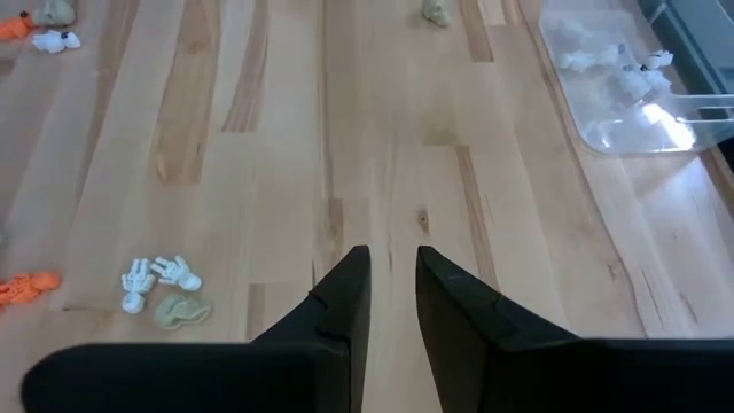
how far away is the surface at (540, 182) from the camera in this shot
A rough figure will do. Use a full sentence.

From the lens, the surface at (540, 182) is about 30 cm away.

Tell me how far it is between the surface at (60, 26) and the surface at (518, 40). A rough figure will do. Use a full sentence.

Between the surface at (60, 26) and the surface at (518, 40), the distance is 45 cm.

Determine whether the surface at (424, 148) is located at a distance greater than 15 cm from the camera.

yes

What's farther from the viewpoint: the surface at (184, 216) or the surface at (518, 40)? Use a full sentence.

Seen from the camera, of the surface at (184, 216) and the surface at (518, 40) the further one is the surface at (518, 40).

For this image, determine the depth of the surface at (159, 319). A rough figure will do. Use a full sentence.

The range from the camera to the surface at (159, 319) is 23 cm.

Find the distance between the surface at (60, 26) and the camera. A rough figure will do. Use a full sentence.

The surface at (60, 26) has a depth from the camera of 35 cm.

